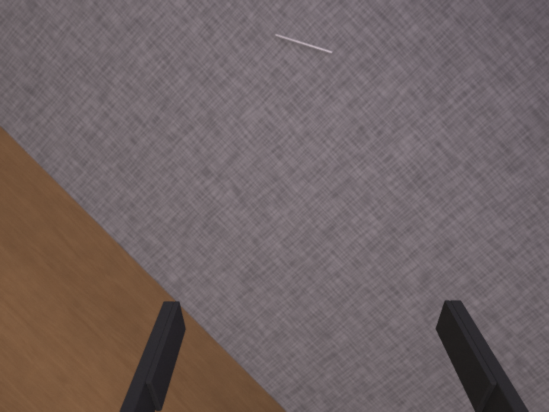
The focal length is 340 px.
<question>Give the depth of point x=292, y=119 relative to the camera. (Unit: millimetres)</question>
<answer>around 374 mm</answer>
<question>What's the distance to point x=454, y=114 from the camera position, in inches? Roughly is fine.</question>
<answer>around 14 in</answer>
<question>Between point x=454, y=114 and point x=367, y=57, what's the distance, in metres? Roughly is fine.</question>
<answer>around 0.11 m</answer>
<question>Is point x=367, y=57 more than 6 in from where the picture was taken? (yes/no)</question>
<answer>yes</answer>
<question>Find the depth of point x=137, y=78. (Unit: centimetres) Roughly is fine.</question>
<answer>around 38 cm</answer>
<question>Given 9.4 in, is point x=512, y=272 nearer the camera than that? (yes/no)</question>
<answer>no</answer>
